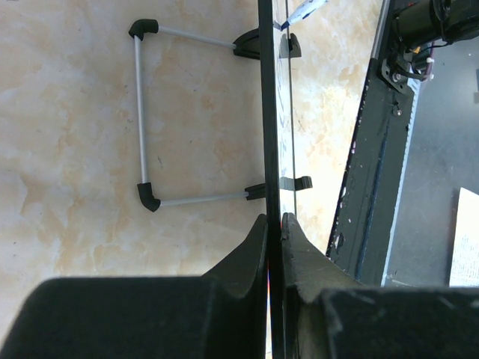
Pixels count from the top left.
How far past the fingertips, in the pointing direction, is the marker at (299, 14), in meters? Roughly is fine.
Around 0.13 m forward.

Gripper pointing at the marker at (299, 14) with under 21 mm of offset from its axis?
no

